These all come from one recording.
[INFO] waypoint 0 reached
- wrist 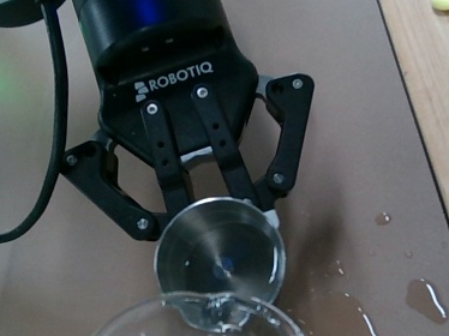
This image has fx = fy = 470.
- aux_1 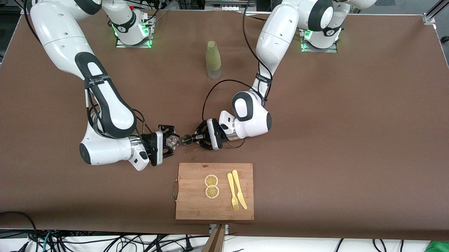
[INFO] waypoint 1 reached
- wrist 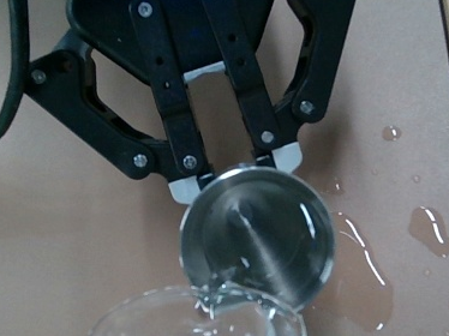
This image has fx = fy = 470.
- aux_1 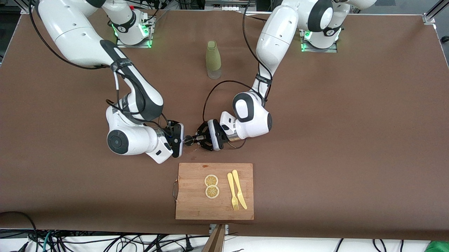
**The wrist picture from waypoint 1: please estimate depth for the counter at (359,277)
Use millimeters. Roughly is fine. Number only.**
243

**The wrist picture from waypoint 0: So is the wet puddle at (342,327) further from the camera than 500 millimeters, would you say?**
no

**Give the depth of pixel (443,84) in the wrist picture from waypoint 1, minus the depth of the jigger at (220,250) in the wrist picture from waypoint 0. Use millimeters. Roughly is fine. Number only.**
71

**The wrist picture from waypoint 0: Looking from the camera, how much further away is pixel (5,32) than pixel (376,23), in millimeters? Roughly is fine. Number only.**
387

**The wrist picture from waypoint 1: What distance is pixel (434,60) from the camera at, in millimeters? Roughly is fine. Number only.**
251

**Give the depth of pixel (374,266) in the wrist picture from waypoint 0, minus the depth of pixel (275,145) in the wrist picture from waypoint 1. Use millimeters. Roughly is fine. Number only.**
87

